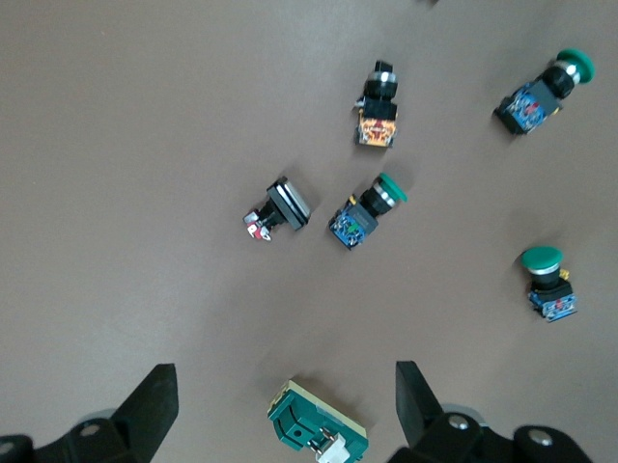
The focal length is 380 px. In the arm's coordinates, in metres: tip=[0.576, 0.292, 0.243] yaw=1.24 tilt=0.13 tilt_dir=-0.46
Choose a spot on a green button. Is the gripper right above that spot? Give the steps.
Green button: at (539, 258)
Going straight down, the gripper lands at: (302, 233)
Gap right in the picture ≈ 0.247 m
Gap up in the picture ≈ -0.026 m
Picture right, in the arm's axes = (cos(yaw), sin(yaw)) = (cos(1.24), sin(1.24)) = (0.325, 0.946)
Picture up, in the arm's axes = (-sin(yaw), cos(yaw)) = (-0.946, 0.325)
Move = gap right × picture right + gap up × picture up = 0.247 × (0.325, 0.946) + (-0.026) × (-0.946, 0.325) = (0.105, 0.225) m
Target = tip + move = (0.576, 0.292) + (0.105, 0.225) = (0.681, 0.517) m
Distance to move = √(0.105² + 0.225²) = 0.248 m
Lined up (within 0.02 m)? 0.248 ≥ 0.02, so no
